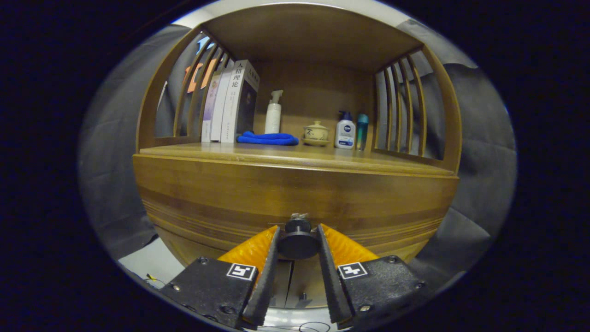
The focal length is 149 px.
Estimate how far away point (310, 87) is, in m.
0.484
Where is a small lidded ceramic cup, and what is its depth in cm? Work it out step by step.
Location: (317, 133)
Edges: (303, 133), (329, 133)
Apparent span = 329 − 303 = 26 px
Physical span ≈ 8.5 cm
Distance = focal length × physical span ÷ apparent span = 149 × 8.5 ÷ 26 = 48.7 cm
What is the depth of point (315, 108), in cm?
50.9
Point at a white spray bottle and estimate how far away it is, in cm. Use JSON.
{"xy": [272, 113], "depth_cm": 46.6}
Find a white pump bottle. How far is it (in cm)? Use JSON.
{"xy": [345, 130], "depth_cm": 48.7}
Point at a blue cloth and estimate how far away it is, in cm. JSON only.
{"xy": [268, 138], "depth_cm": 39.1}
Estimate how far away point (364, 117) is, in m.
0.483
